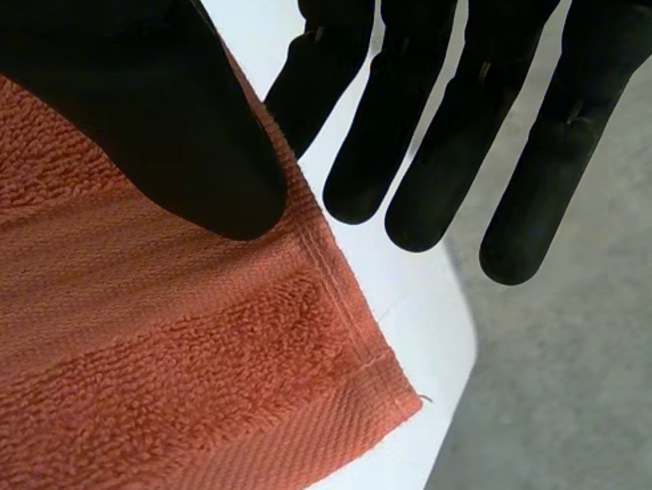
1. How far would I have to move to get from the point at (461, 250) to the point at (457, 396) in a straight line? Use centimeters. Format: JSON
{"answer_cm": 17.4}
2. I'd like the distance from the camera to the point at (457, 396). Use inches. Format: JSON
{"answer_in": 19.8}
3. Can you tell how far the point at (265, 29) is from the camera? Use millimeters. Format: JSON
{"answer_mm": 397}
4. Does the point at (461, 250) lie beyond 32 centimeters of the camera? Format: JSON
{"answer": true}
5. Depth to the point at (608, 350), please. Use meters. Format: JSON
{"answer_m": 0.556}
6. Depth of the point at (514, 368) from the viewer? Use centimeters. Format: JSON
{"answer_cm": 60.8}
